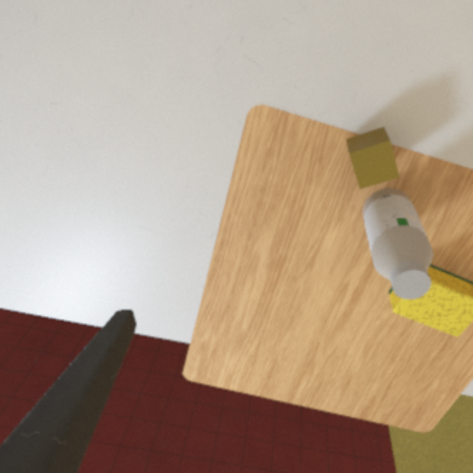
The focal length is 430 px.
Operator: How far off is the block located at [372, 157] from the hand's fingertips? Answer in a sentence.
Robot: It measures 0.283 meters.
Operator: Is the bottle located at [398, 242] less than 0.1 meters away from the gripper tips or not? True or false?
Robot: false
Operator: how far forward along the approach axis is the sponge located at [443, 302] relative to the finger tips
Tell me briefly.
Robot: About 0.264 meters, forward only.
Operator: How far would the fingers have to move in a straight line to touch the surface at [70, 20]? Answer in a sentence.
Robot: The surface at [70, 20] is 0.375 meters away.
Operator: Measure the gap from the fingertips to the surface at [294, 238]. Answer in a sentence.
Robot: It measures 0.354 meters.
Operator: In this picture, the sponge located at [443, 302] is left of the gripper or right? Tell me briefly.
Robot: Easy: right.
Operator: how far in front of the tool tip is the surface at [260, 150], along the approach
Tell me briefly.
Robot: Something like 0.306 meters.
